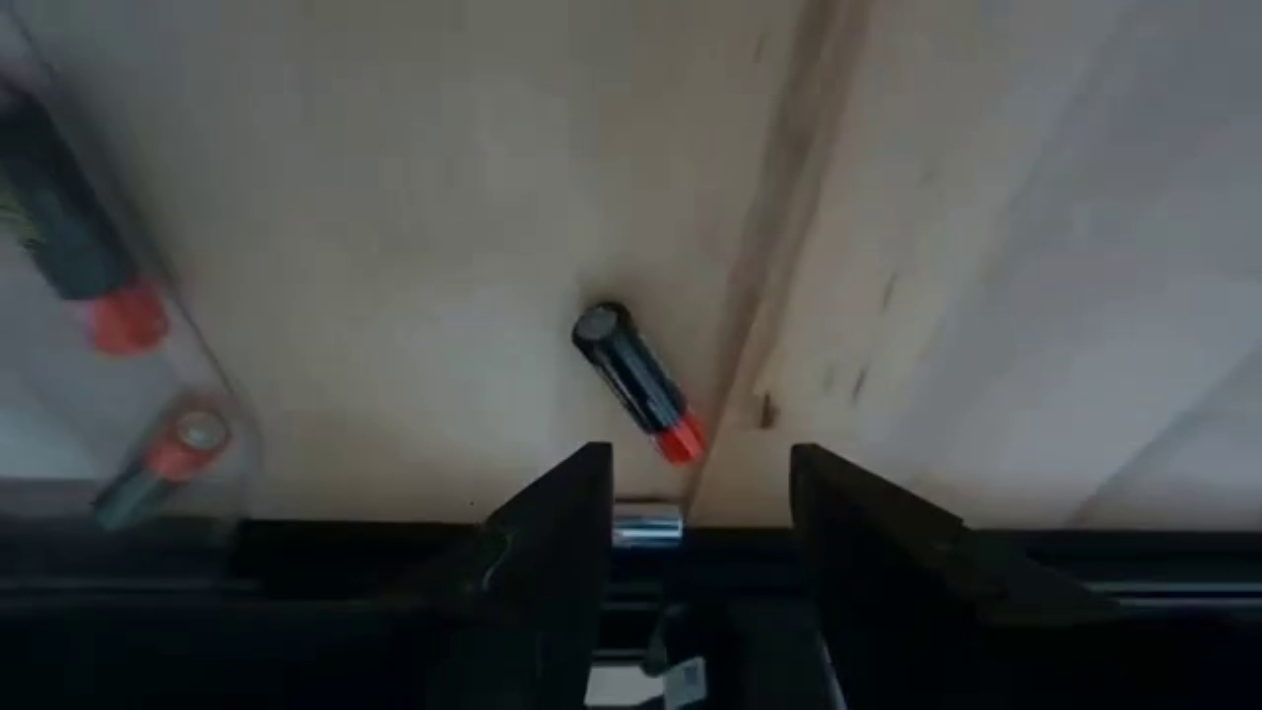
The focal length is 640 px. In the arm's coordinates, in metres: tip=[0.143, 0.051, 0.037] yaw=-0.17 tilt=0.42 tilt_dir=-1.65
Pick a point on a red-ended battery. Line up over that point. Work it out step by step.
Red-ended battery: at (606, 338)
Where the gripper would land: (676, 301)
Error right in the image ≈ -0.016 m
Error up in the image ≈ -0.004 m
Image right, in the arm's axes = (cos(yaw), sin(yaw)) = (cos(-0.17), sin(-0.17)) = (0.986, -0.169)
Image up, in the arm's axes = (-sin(yaw), cos(yaw)) = (0.169, 0.986)
Move = error right × image right + error up × image up = -0.016 × (0.986, -0.169) + (-0.004) × (0.169, 0.986) = (-0.016, -0.001) m
Target = tip + move = (0.143, 0.051) + (-0.016, -0.001) = (0.127, 0.050) m
Length of the move = √((-0.016)² + (-0.001)²) = 0.016 m
Lined up before the move (within 0.02 m)? 0.016 < 0.02, so yes
